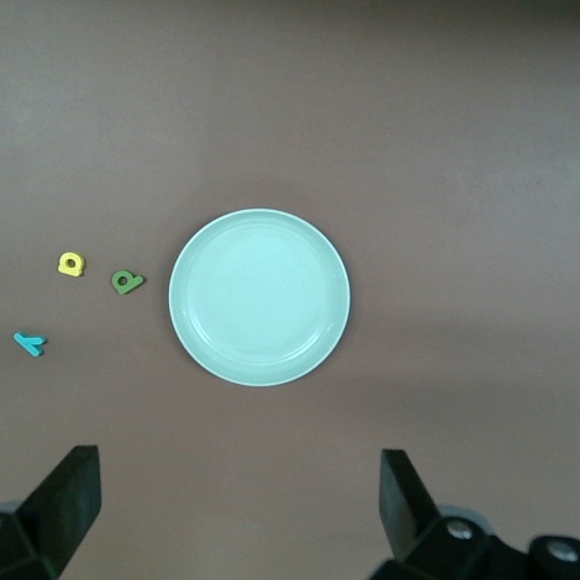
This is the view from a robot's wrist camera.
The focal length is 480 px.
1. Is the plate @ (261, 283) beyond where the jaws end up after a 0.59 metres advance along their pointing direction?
No.
